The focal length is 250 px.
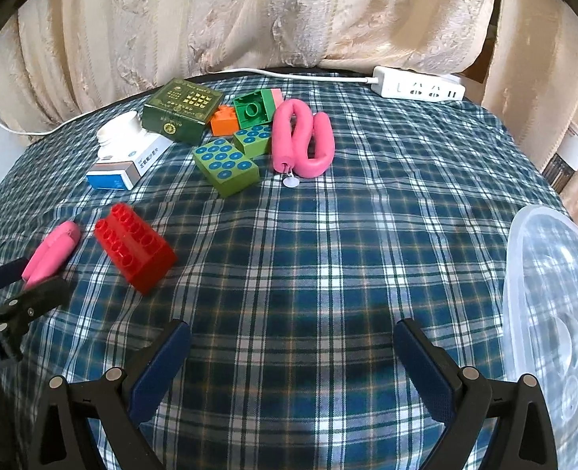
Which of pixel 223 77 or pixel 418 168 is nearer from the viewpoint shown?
pixel 418 168

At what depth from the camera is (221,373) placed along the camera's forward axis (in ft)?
0.324

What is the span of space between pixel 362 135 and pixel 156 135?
20.3 centimetres

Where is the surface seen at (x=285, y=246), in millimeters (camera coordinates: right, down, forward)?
(-2, 7, 142)

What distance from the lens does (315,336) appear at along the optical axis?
0.110 m

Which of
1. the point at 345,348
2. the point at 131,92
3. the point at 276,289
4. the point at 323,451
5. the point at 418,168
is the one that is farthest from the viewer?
the point at 131,92

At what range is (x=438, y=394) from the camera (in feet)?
0.189

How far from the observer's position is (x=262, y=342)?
109mm

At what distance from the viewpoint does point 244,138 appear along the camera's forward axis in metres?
0.193

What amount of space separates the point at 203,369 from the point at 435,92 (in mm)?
456

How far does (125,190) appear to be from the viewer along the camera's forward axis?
0.597 feet

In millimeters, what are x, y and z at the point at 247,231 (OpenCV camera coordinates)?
(-25, -2, 148)

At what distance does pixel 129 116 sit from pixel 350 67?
1.086ft

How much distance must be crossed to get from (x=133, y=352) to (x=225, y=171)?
0.130 meters

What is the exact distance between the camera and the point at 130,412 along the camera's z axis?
4.6 centimetres

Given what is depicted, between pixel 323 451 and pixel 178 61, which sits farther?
pixel 178 61

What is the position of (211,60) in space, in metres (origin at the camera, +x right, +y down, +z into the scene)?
(-0.142, -0.319, 0.347)

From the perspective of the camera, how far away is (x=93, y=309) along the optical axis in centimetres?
11.6

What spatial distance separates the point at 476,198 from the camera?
0.167 metres

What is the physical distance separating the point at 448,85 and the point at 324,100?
9.22 inches

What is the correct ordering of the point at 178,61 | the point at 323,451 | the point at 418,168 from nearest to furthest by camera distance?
the point at 323,451
the point at 418,168
the point at 178,61

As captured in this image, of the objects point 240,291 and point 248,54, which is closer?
point 240,291

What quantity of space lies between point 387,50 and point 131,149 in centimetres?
38.5
